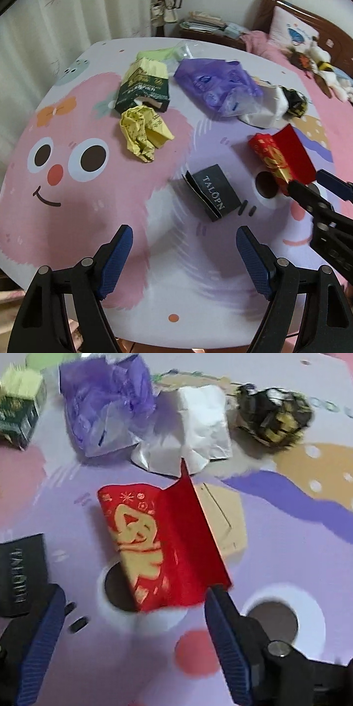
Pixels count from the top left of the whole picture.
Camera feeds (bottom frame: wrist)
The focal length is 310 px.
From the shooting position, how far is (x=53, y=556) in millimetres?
224

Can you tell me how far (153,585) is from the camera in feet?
0.633

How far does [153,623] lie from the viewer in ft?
0.662

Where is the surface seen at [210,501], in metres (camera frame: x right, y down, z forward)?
(0.025, -0.020, 0.221)

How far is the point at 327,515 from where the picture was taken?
0.248 meters

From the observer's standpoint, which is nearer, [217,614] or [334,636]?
[217,614]

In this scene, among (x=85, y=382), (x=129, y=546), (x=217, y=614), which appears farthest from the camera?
(x=85, y=382)

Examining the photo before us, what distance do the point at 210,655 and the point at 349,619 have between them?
4.49 inches

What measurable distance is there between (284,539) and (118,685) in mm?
164

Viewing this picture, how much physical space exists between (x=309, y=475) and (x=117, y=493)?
18.1cm

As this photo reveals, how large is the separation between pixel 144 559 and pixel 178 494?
0.166ft

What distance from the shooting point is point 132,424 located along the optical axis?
0.234m

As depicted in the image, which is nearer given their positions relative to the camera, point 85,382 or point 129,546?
point 129,546

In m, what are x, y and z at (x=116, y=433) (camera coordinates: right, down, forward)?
(-0.047, -0.076, 0.232)

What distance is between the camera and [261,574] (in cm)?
22.1

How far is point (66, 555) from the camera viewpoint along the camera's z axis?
225mm

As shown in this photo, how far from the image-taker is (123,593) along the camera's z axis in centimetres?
21.2
